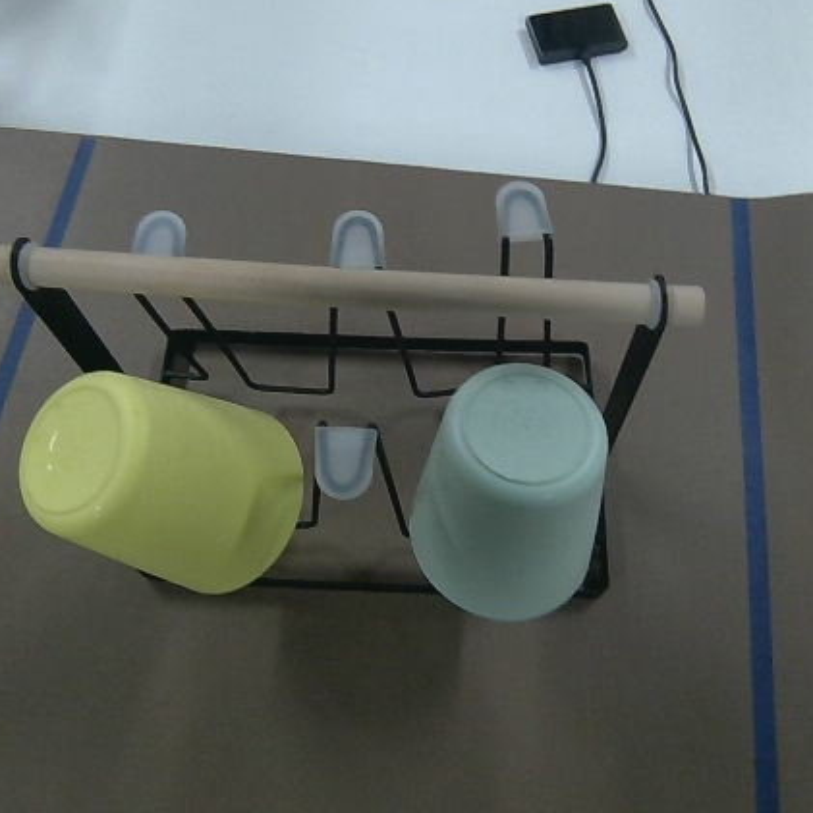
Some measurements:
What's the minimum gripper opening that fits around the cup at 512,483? ~6.5 centimetres
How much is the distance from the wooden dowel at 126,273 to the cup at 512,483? ~15.2 centimetres
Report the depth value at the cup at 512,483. ~30.2 centimetres
